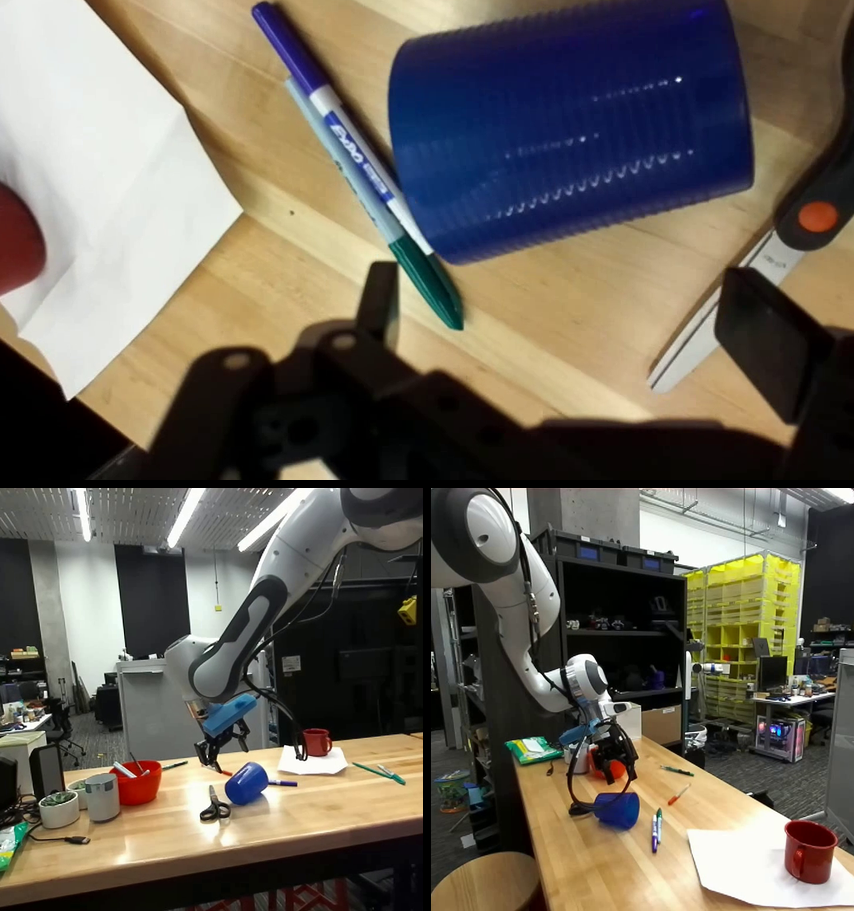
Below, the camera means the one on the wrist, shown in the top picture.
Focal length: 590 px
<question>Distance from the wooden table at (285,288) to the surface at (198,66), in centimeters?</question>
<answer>approximately 12.4 centimeters</answer>
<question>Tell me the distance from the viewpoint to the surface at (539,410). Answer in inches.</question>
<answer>approximately 11.3 inches</answer>
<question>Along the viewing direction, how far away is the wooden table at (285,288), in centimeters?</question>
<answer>approximately 33.2 centimeters</answer>
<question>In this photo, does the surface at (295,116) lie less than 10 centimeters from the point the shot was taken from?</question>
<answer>no</answer>
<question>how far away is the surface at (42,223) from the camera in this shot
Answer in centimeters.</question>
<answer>approximately 41.4 centimeters</answer>
